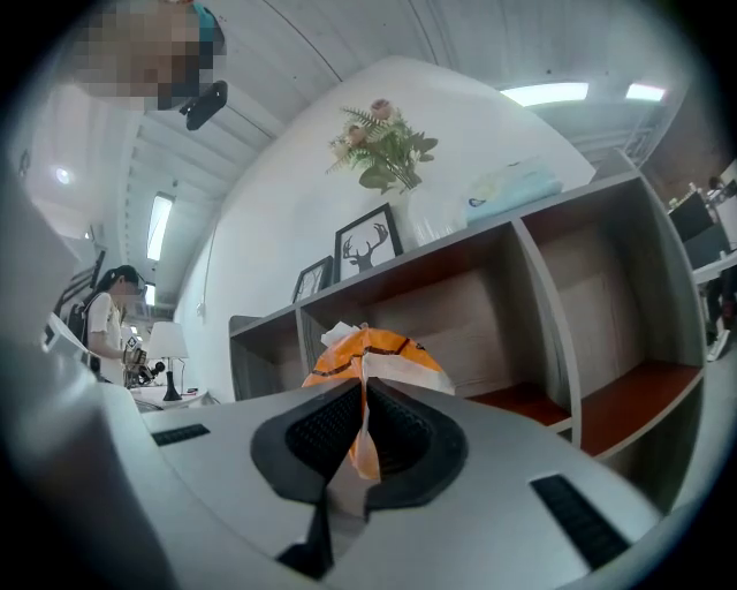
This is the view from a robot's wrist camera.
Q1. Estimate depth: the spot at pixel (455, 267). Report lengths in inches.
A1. Looks like 9.6 in.

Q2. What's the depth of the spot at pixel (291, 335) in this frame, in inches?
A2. Estimated at 15.5 in.

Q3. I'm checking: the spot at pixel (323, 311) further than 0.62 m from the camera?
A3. No

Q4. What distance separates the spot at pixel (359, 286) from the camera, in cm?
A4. Its depth is about 23.7 cm.

